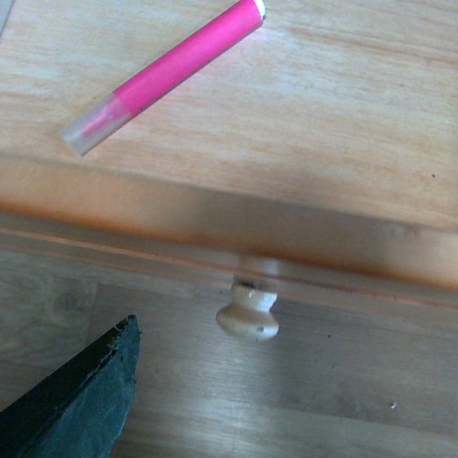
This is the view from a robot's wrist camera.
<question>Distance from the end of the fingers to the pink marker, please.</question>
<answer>16.0 cm</answer>
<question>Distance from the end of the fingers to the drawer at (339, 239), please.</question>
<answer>2.7 cm</answer>
